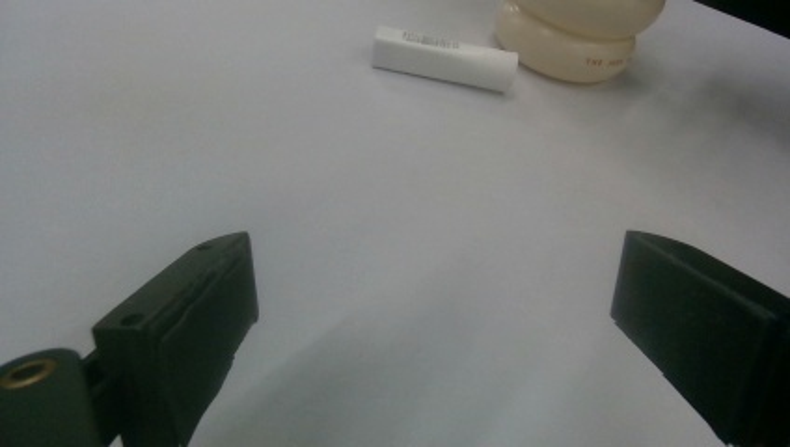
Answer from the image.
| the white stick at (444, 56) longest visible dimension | 87 mm |
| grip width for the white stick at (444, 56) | 24 mm |
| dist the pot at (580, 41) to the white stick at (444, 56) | 93 mm |
